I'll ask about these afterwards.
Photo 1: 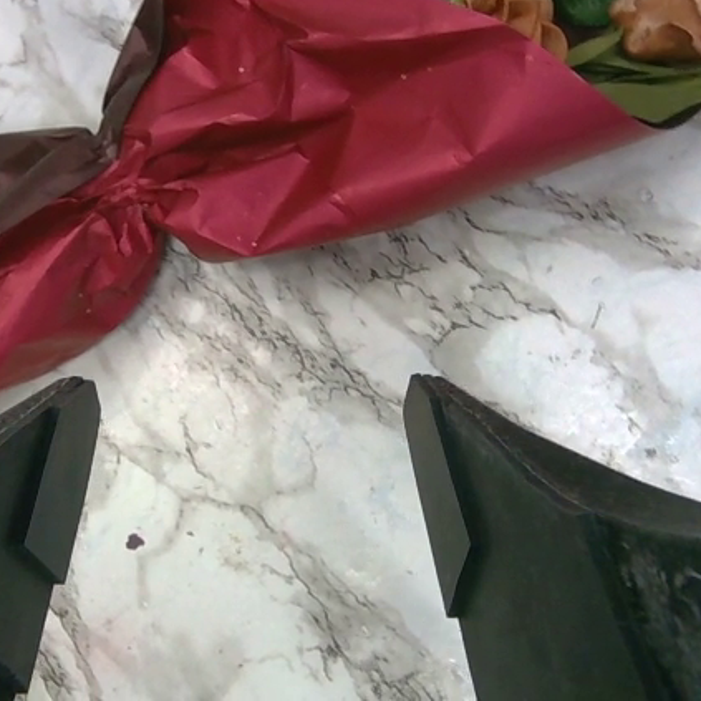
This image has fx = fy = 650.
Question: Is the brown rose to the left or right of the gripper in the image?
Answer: Right.

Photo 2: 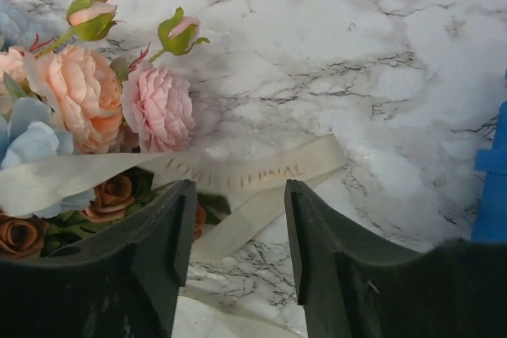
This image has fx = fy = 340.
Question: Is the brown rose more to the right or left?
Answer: Left.

